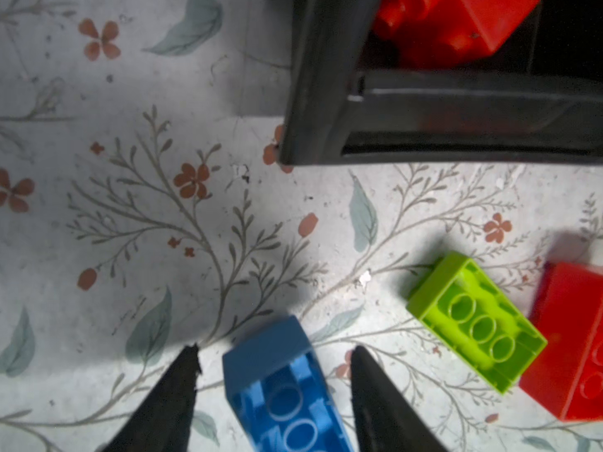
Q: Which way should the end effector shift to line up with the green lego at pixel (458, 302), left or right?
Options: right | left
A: right
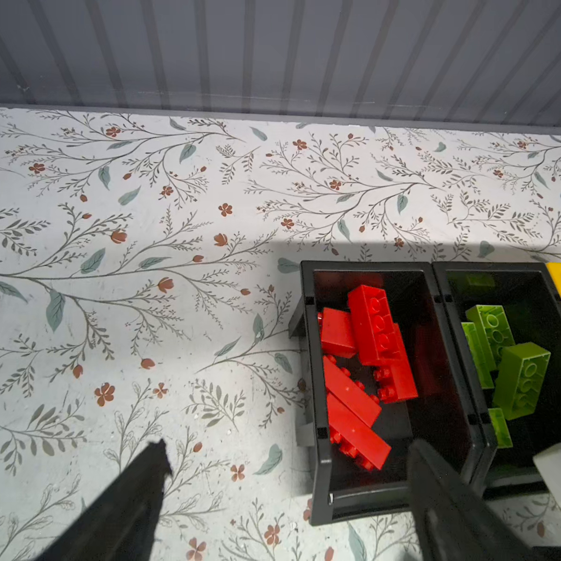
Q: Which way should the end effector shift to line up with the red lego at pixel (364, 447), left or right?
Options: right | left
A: right
